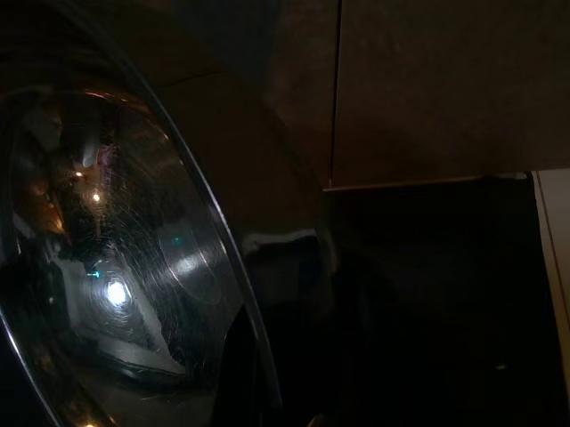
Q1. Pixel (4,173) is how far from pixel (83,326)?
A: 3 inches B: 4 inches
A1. A

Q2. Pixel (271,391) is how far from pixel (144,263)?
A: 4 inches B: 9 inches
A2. A

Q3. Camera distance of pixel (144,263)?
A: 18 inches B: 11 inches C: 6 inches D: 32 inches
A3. C

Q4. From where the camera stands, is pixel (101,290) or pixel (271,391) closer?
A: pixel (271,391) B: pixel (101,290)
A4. A

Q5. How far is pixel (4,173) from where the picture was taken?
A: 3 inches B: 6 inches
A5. B

